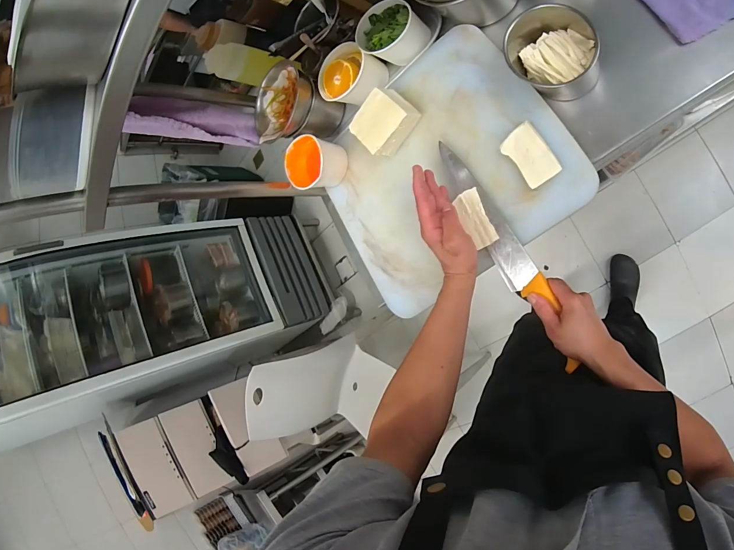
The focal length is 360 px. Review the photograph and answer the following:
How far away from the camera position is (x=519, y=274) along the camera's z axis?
45.6 cm

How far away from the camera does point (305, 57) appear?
1.949ft

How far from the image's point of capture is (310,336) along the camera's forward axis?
1.906 meters

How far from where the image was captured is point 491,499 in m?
0.209

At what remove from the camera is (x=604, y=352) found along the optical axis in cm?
35.1

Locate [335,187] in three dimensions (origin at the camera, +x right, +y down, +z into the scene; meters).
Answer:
(-0.061, -0.160, 0.657)

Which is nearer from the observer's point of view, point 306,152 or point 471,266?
point 471,266

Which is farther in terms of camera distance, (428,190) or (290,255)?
(290,255)

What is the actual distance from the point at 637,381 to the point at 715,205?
102.6cm

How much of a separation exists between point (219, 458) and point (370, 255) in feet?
3.287

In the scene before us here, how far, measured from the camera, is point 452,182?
0.499 m

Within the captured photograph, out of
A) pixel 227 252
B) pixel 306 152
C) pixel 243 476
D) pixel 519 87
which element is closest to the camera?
pixel 519 87

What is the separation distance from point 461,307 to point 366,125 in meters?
0.310

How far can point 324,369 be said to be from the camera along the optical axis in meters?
1.251

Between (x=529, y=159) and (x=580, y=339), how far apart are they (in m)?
0.237

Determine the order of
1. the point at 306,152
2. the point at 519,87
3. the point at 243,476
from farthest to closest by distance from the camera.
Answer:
1. the point at 243,476
2. the point at 306,152
3. the point at 519,87

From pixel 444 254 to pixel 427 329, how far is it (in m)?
0.096

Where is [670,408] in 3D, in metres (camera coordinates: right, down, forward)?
(0.270, 0.124, 0.227)

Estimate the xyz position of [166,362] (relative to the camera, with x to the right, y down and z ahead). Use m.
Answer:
(-0.777, 0.317, 1.201)

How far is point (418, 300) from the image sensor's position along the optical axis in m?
0.579

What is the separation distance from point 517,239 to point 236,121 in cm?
59.0

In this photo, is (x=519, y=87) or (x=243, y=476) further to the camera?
(x=243, y=476)

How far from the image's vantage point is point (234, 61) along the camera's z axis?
545 millimetres
